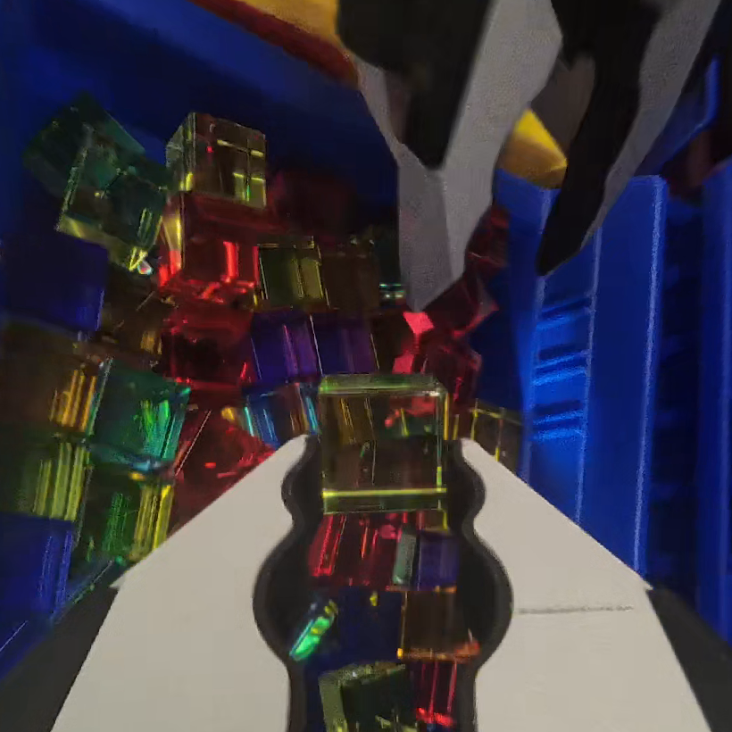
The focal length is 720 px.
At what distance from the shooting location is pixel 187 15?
9.67 inches

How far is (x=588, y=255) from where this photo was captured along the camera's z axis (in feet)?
0.948

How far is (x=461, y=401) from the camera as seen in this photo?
0.284m

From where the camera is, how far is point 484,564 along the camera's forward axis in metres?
0.097

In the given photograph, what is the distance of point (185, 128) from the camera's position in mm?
244

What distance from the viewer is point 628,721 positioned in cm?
6.9

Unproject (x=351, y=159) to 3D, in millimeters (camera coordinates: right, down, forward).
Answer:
(-4, -70, 284)

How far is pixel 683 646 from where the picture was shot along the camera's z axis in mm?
79

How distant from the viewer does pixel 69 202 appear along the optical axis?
0.720ft

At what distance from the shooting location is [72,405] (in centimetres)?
20.1
